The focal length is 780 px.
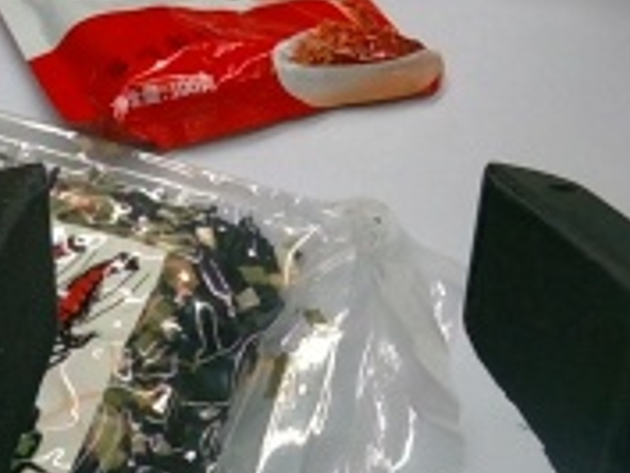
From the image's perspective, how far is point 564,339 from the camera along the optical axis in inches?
3.71

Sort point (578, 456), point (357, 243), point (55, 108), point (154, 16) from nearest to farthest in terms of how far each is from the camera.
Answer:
point (578, 456) → point (357, 243) → point (55, 108) → point (154, 16)

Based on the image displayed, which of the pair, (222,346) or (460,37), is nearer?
(222,346)

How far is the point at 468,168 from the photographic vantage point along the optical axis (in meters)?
0.28

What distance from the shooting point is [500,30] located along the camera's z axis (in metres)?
0.34

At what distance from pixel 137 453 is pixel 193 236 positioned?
6.9cm

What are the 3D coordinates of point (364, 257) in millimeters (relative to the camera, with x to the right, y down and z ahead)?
(13, 6, 221)

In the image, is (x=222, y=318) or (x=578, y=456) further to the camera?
(x=222, y=318)

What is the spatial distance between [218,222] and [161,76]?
0.06m

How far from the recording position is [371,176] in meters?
0.26

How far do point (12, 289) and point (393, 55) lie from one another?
22.4cm

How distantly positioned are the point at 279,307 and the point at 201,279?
0.02 metres

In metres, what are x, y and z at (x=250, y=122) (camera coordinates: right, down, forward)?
(-0.023, -0.039, 0.265)

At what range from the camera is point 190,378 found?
0.18 meters

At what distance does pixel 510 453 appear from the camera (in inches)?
7.95

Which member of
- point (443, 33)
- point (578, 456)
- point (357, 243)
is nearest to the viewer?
point (578, 456)

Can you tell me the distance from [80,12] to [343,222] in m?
0.13

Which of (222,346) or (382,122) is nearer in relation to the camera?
(222,346)

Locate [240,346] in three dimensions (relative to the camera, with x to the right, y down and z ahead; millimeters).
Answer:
(-19, 28, 193)

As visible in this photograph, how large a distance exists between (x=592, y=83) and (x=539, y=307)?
253 millimetres

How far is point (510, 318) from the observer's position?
0.344 feet

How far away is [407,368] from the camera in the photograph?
0.19 m

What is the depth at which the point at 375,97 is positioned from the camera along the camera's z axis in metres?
0.29
